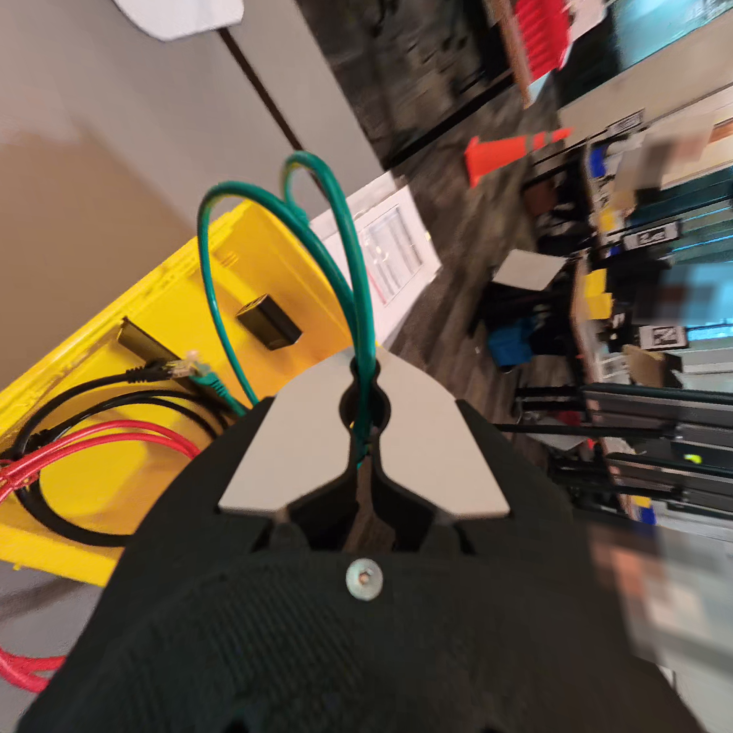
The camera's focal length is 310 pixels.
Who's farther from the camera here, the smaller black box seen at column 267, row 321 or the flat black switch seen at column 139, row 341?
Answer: the smaller black box
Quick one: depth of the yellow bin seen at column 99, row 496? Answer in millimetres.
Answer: 250 millimetres
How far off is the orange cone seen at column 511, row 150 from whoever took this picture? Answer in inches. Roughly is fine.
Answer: 95 inches
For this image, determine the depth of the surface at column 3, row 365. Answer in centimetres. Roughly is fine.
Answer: 22 centimetres
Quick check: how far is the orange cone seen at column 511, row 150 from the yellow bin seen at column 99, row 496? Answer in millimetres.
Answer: 3116 millimetres
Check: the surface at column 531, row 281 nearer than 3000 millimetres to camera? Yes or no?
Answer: yes
